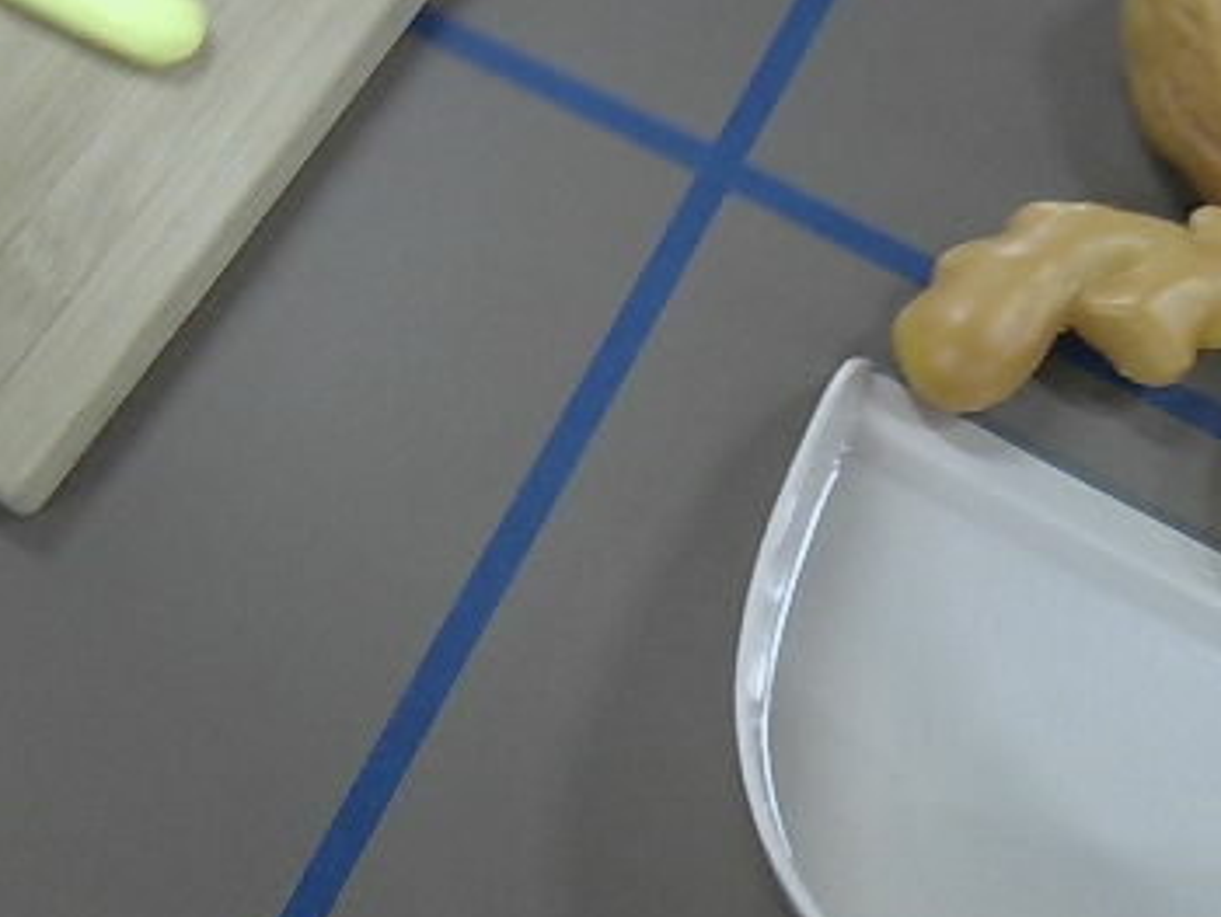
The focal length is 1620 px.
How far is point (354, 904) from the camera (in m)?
0.393
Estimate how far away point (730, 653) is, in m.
0.421
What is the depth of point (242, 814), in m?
0.395
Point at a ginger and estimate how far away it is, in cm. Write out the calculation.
Position in the image: (1152, 291)
Opposite edges: (1114, 210), (1139, 382)
Size in pixels = sqrt((1139 - 1114)^2 + (382 - 210)^2) = 174 px
Physical size: about 4.7 cm
Depth = focal length * physical size / size in pixels = 1620 * 4.7 / 174 = 43.8 cm
